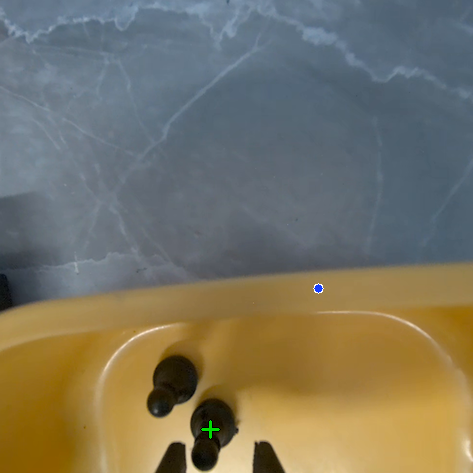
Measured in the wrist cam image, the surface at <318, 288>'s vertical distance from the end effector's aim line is 0.064 m up.
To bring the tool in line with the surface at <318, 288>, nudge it right.
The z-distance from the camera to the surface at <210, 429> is 0.106 m.
